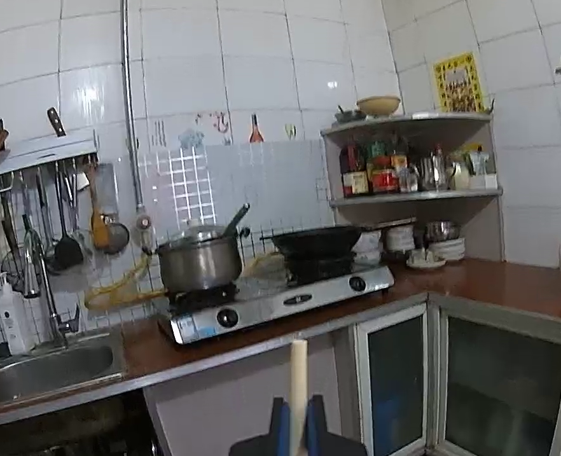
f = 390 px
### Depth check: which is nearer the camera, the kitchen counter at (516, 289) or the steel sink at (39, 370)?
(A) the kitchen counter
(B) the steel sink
B

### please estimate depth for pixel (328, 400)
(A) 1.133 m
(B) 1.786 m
A

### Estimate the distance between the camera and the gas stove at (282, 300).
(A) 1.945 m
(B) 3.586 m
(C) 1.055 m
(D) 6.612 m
C

